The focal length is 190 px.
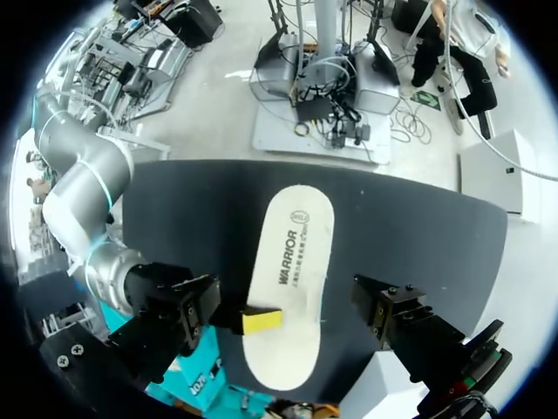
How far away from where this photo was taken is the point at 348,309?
32.1 centimetres

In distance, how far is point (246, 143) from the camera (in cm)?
110.6

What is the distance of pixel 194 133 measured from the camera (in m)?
1.176

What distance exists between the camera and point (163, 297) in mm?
61

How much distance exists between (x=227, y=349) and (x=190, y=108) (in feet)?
5.182

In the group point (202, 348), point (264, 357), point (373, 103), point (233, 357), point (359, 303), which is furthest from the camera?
point (373, 103)

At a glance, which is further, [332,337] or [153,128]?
[153,128]

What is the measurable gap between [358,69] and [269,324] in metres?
1.073

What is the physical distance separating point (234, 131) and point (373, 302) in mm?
1258

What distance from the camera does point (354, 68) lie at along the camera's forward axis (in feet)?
2.198

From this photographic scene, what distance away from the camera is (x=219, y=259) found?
36.7 cm

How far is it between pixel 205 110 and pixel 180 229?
1184 mm

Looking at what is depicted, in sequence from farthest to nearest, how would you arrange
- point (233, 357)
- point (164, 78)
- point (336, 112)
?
point (164, 78), point (336, 112), point (233, 357)

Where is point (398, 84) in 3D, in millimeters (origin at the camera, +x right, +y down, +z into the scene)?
(569, -656, 619)

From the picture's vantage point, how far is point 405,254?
295 mm

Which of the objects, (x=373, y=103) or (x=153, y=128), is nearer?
(x=373, y=103)

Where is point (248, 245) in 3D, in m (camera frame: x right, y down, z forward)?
(-0.069, 0.060, 0.351)

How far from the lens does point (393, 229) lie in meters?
0.298

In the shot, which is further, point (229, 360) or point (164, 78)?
point (164, 78)

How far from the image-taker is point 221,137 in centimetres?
113.5

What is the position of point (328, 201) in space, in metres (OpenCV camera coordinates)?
(0.041, -0.013, 0.171)

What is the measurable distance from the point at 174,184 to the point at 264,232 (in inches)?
13.14
